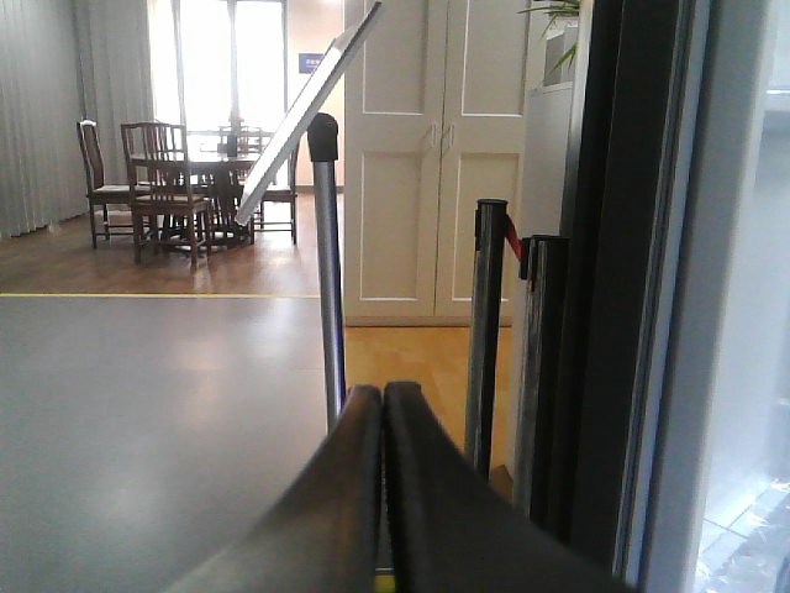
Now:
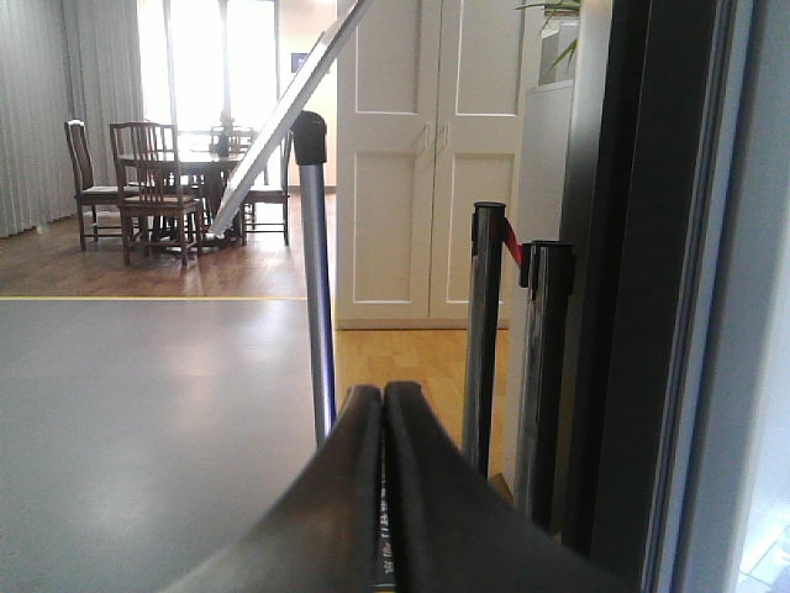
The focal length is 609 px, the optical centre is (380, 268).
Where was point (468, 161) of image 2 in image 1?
[473, 160]
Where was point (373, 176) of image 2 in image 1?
[380, 175]
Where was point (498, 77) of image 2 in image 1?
[503, 78]
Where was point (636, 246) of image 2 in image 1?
[609, 235]
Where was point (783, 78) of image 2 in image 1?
[735, 87]
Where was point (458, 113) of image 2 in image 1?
[464, 113]
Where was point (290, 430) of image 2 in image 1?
[298, 423]
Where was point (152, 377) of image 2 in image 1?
[163, 371]
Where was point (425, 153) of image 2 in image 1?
[431, 153]
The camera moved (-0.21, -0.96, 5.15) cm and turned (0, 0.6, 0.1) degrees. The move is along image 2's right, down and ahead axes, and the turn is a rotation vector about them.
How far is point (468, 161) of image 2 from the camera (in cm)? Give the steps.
In image 1: (473, 160)
Lens distortion: small
Corrected for the turn = (473, 160) rotated by (0, -0.6, -0.1) degrees = (466, 160)
Parallax in x = 466 - 468 = -2 px, too small to triangulate
Estimated depth ≈ 315.6 cm
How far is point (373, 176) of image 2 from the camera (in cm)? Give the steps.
In image 1: (380, 175)
Lens distortion: small
Corrected for the turn = (380, 175) rotated by (0, -0.6, -0.1) degrees = (373, 175)
Parallax in y = 175 - 176 = -1 px, too small to triangulate
Estimated depth ≈ 316.2 cm
